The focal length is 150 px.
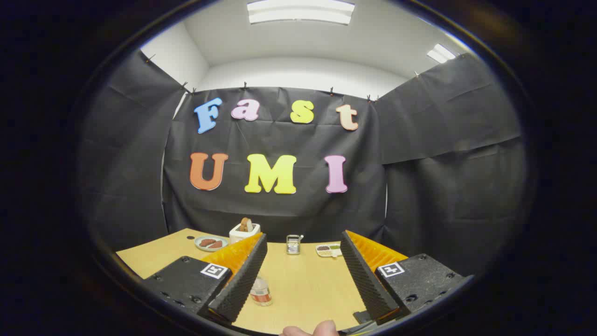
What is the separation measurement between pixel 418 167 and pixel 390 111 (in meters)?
0.631

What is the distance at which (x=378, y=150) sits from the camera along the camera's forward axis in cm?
115.4

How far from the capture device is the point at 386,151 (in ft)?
3.635

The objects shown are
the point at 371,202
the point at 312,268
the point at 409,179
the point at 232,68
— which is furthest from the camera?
the point at 232,68

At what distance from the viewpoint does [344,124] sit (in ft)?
3.834

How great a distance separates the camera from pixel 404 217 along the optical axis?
845 millimetres

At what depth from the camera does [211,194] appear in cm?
96.2

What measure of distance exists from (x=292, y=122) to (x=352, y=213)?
901mm

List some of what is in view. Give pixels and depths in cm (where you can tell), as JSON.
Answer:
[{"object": "tray", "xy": [328, 250], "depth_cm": 70.1}, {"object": "counter", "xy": [303, 284], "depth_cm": 41.9}, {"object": "toaster", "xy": [245, 231], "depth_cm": 67.7}, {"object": "plate", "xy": [211, 243], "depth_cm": 67.4}, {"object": "bottle", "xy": [261, 291]}]

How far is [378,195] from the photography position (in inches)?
41.79

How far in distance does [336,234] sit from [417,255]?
3.316ft

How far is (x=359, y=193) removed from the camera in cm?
105.2

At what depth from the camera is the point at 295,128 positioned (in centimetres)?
112.4

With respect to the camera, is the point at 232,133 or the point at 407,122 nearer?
the point at 407,122

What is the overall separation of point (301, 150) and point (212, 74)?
180.7 centimetres

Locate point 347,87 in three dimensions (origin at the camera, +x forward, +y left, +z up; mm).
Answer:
(1364, -484, 1086)

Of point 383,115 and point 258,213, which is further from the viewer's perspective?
point 383,115

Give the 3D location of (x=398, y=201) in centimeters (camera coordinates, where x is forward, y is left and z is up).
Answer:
(93.5, -68.7, -22.8)
